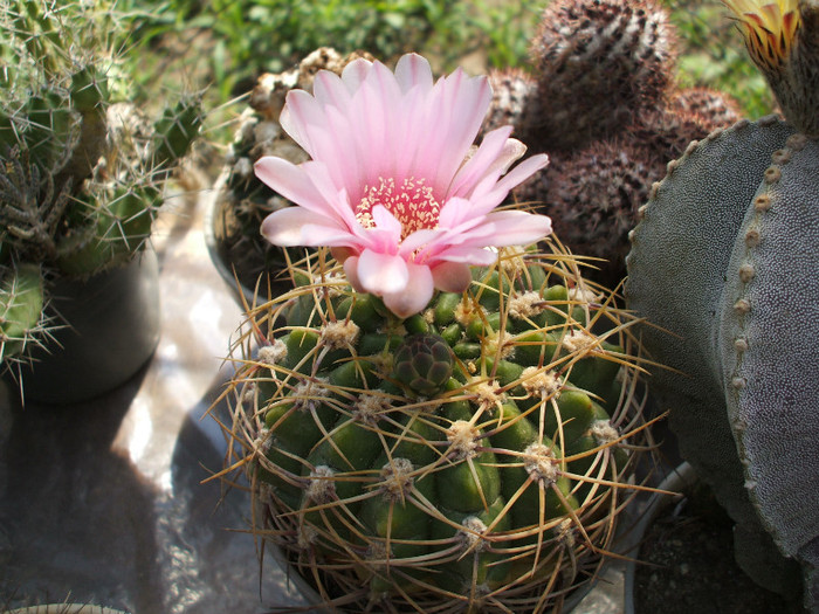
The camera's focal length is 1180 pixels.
### Camera-to-cactus crown seen at x=441, y=435 range in centimetres?
about 24.7 centimetres

### Please check if the cactus crown seen at x=441, y=435's width goes beyond 20 centimetres. Reply YES or NO.
NO

